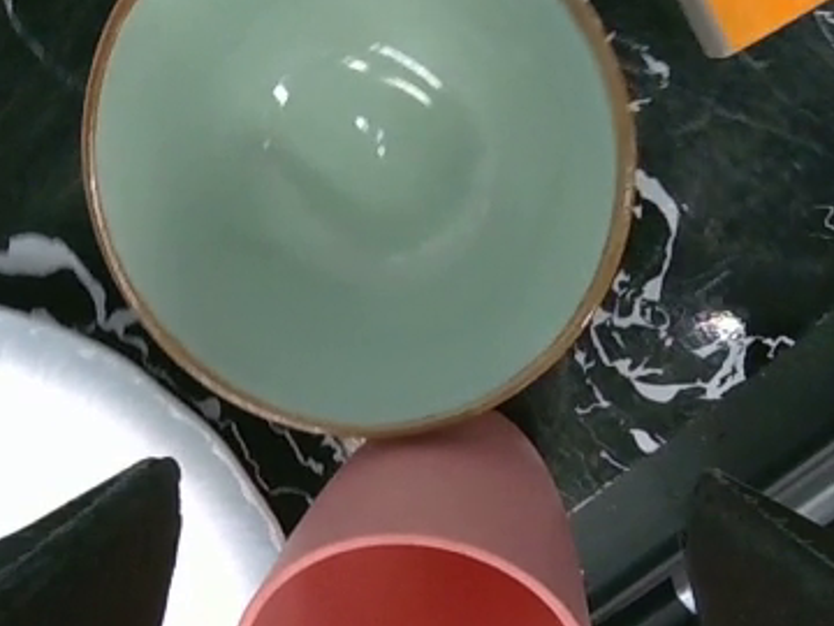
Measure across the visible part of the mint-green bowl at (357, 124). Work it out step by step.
Real size ≈ 11.9 cm
Edges: (94, 219), (624, 87)
Size in the image = √((624 - 94)² + (219 - 87)²) = 546 px
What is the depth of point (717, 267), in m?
0.26
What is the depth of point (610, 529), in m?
0.29
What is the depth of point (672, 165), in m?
0.25
